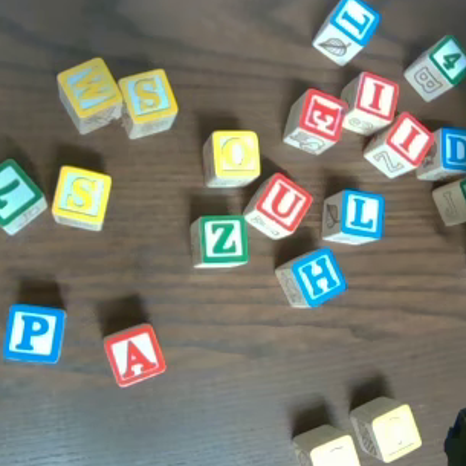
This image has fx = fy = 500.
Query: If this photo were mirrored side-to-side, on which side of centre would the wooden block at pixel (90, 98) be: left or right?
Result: right
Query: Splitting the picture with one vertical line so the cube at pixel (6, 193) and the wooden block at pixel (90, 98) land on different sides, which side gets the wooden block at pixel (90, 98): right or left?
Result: right
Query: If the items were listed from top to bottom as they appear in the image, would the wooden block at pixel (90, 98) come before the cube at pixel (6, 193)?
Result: yes
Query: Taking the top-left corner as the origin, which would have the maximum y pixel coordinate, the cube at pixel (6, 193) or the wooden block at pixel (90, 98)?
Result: the cube
